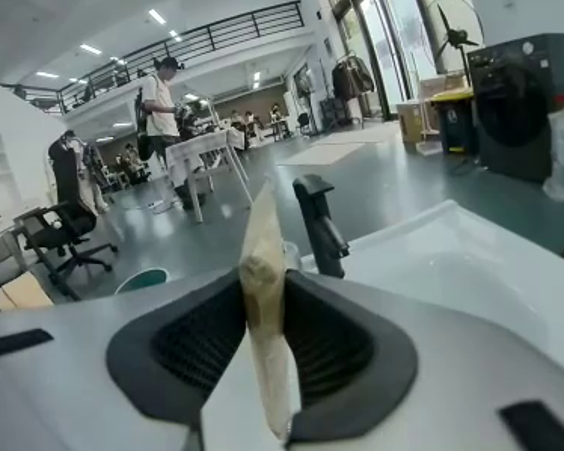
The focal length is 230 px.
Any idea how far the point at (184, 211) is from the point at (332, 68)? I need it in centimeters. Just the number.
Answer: 428.0
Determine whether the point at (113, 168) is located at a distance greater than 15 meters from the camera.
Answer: no
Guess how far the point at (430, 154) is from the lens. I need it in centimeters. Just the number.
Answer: 185.6
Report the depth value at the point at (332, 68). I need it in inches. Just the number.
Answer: 162.1
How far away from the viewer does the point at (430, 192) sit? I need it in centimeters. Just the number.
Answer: 135.6
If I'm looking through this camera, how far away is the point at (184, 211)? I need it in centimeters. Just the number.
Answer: 245.5
